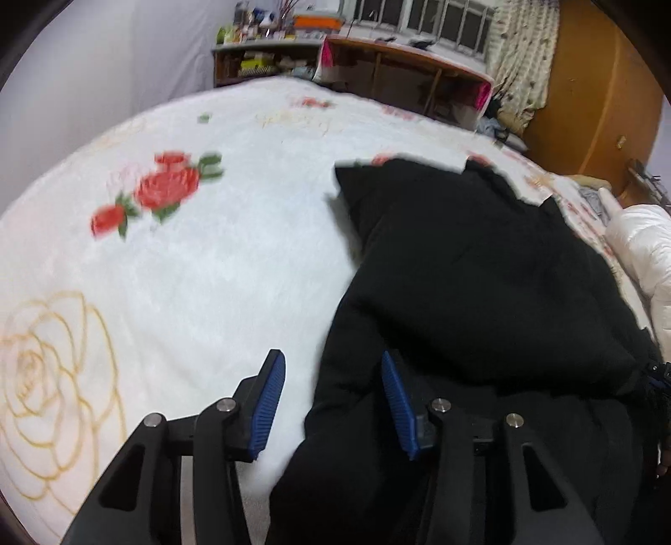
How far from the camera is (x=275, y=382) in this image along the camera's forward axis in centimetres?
10.3

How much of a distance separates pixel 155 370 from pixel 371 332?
5.08 inches

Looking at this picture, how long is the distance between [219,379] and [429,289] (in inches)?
4.93

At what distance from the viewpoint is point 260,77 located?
114.5cm

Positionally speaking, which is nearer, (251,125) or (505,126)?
(251,125)

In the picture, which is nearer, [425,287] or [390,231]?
[425,287]

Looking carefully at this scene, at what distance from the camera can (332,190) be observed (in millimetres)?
276

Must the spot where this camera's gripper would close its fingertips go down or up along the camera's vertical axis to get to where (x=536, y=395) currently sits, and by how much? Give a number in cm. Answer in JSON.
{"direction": "down", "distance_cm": 3.2}

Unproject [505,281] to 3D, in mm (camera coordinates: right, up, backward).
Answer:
(115, 4, -142)

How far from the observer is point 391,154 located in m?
0.40

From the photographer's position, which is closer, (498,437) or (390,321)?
(498,437)

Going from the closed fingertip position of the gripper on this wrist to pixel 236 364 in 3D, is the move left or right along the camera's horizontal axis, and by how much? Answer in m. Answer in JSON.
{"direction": "left", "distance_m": 0.054}

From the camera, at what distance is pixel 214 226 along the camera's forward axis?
0.20 metres

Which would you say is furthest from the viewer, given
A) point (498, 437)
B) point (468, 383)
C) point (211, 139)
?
point (211, 139)

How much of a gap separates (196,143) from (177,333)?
311mm

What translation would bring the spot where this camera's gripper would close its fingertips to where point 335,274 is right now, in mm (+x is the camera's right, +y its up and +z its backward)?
(3, 45, -62)

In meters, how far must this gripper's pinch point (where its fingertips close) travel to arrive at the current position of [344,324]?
0.02

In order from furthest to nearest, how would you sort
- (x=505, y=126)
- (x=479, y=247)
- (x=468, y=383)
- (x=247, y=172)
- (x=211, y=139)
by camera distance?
(x=505, y=126) > (x=211, y=139) > (x=247, y=172) > (x=479, y=247) > (x=468, y=383)

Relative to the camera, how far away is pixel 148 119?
1.006 feet

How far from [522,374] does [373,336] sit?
9.2 cm

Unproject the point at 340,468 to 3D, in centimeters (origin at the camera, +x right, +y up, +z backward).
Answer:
(0.4, -7.8, -9.1)

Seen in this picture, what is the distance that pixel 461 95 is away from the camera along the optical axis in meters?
0.96

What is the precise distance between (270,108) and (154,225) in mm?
464

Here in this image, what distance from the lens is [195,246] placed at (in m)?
0.19

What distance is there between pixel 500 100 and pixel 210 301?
2014 mm

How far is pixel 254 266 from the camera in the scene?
185 mm

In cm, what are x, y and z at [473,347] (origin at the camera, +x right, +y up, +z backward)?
(7.3, -3.1, -11.6)
